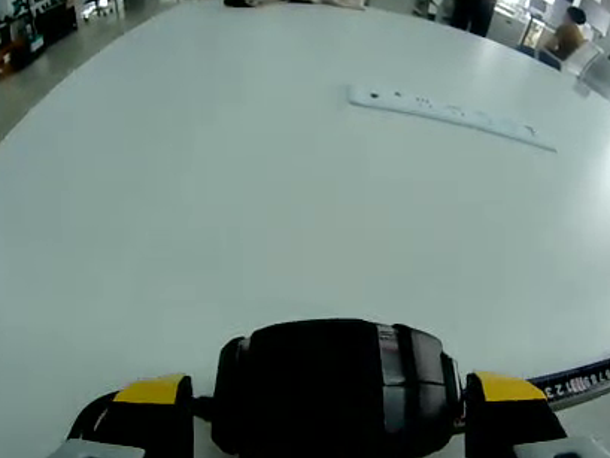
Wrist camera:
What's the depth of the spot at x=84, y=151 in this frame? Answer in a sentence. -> The spot at x=84, y=151 is at a depth of 24.6cm.
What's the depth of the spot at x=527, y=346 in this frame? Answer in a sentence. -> The spot at x=527, y=346 is at a depth of 15.7cm.
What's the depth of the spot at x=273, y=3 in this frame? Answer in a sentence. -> The spot at x=273, y=3 is at a depth of 62.6cm.
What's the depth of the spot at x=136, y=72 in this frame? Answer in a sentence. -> The spot at x=136, y=72 is at a depth of 35.2cm.
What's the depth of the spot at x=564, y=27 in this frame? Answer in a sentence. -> The spot at x=564, y=27 is at a depth of 177.7cm.
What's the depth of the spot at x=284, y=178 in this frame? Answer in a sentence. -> The spot at x=284, y=178 is at a depth of 23.6cm.
